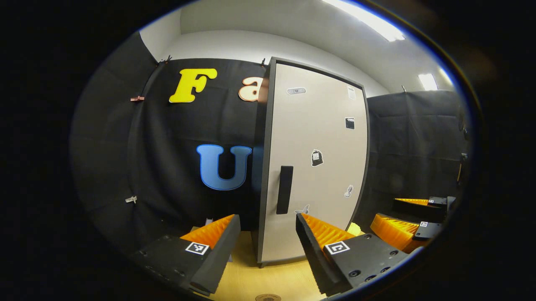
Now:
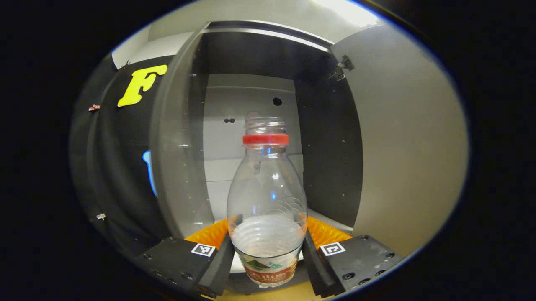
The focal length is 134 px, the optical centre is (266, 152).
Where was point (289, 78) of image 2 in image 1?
hidden
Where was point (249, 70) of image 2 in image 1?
hidden
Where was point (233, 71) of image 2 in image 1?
hidden
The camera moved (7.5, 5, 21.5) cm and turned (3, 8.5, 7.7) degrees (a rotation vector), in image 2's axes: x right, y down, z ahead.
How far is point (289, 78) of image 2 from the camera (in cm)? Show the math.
In image 1: hidden, so can't triangulate
Estimated depth ≈ 49.1 cm
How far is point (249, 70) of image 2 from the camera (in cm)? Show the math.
In image 1: hidden, so can't triangulate
Estimated depth ≈ 42.4 cm
